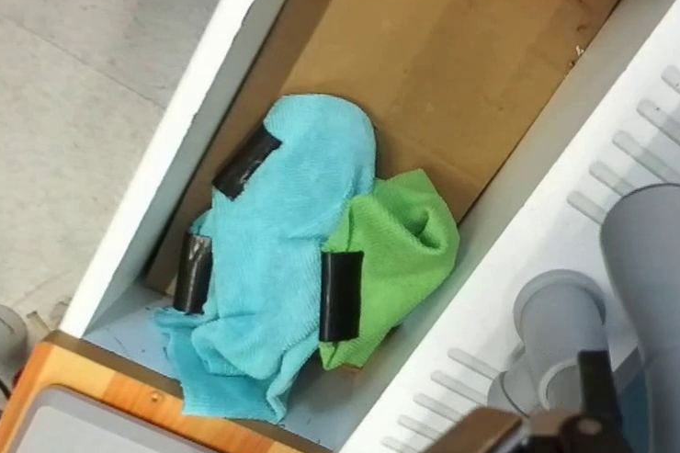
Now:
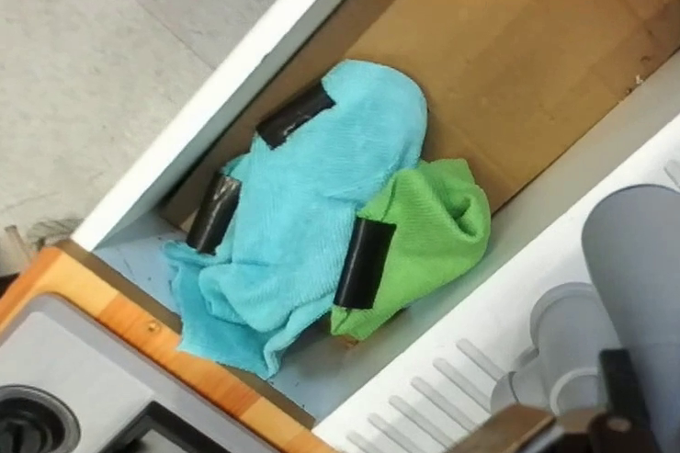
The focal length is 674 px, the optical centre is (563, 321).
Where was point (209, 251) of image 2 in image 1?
[198, 310]
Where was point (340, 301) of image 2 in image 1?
[325, 337]
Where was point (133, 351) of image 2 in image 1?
[143, 424]
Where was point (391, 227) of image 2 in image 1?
[358, 254]
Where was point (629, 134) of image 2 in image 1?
[573, 112]
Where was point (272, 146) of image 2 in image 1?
[232, 197]
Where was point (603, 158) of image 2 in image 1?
[553, 141]
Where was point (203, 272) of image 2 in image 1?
[194, 333]
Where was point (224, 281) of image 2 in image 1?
[215, 338]
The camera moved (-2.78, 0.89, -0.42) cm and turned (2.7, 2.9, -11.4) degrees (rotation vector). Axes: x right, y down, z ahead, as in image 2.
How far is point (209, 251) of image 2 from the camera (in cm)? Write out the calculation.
Match in image 1: (198, 310)
Lens distortion: small
Without the rotation = (198, 310) rotated by (-2.7, -2.9, 11.4) degrees = (160, 264)
Disparity in x = 160 − 209 = -49 px
Pixels from centre = 160 − 563 = -403 px
Depth = (focal length × move right − pixels from centre × move ahead) ÷ disparity = (674 × (-2.78) − (-403) × (-0.42)) ÷ (-49) = (-1873.72 − 169.26) ÷ (-49) = -2042.98 ÷ (-49) = 41.7 cm
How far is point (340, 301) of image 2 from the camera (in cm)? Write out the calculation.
Match in image 1: (325, 337)
Lens distortion: small
Without the rotation = (325, 337) rotated by (-2.7, -2.9, 11.4) degrees = (284, 317)
Disparity in x = 284 − 340 = -56 px
Pixels from centre = 284 − 563 = -279 px
Depth = (focal length × move right − pixels from centre × move ahead) ÷ disparity = (674 × (-2.78) − (-279) × (-0.42)) ÷ (-56) = (-1873.72 − 117.18) ÷ (-56) = -1990.9 ÷ (-56) = 35.6 cm
